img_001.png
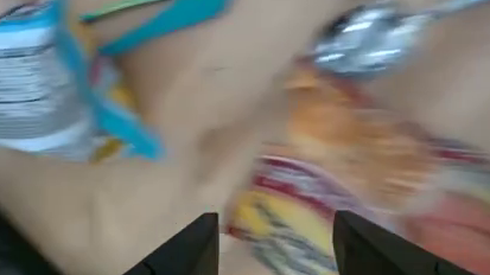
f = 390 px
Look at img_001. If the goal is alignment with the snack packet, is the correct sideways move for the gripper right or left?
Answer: left
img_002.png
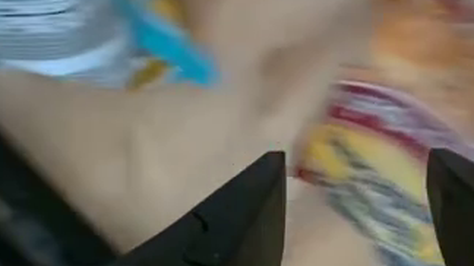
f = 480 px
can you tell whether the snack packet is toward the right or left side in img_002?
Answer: left
